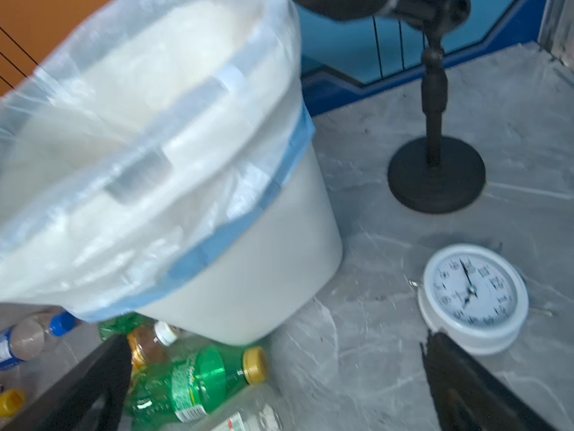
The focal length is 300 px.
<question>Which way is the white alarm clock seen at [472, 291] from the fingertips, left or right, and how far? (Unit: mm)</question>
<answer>184 to the right</answer>
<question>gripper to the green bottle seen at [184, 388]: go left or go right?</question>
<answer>left</answer>
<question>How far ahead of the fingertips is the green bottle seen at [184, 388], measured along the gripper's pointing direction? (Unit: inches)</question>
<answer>4.8</answer>
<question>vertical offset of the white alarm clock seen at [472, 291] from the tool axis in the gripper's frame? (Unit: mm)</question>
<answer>127 down</answer>
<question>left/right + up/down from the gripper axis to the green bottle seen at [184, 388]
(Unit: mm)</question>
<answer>92 to the left and 231 down</answer>
